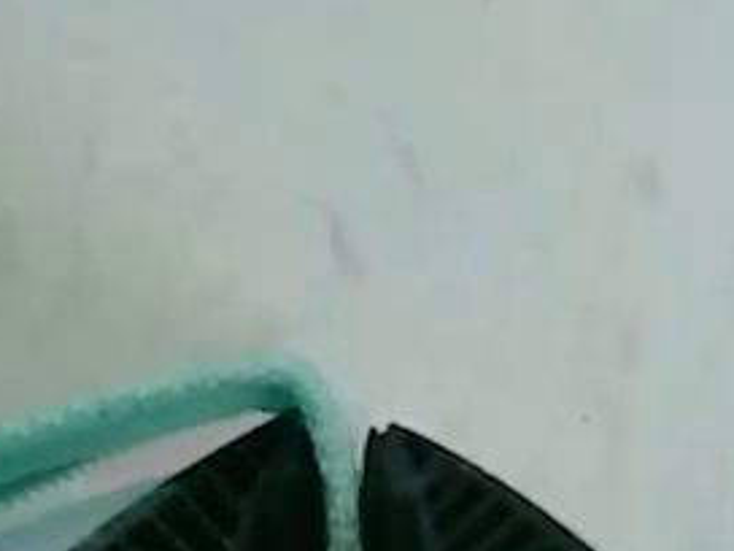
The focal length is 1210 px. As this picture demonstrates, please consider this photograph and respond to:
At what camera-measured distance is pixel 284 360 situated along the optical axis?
320 mm

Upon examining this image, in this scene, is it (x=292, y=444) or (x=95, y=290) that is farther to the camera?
(x=95, y=290)

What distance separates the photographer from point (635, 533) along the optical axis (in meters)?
0.313

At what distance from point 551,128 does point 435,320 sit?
61 millimetres

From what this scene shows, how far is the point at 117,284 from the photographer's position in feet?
1.063

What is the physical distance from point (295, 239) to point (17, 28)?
0.096 metres

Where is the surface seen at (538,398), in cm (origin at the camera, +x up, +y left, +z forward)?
(-3.2, -4.5, 31.7)

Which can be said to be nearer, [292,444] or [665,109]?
[292,444]

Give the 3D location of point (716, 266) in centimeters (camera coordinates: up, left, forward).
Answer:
(0.3, -9.3, 32.1)

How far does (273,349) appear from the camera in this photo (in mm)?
321

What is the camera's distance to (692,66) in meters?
0.328

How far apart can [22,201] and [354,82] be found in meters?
0.094

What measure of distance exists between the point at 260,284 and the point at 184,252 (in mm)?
22

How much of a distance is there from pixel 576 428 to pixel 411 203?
0.241 ft

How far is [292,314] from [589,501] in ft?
0.300

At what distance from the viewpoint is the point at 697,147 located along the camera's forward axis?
325mm

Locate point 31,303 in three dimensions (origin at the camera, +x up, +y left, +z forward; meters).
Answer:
(-0.007, 0.089, 0.324)

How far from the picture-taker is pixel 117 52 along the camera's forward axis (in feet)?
1.094

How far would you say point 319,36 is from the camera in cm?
33.2

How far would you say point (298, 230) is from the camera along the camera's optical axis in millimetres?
325

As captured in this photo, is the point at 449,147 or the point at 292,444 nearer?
the point at 292,444
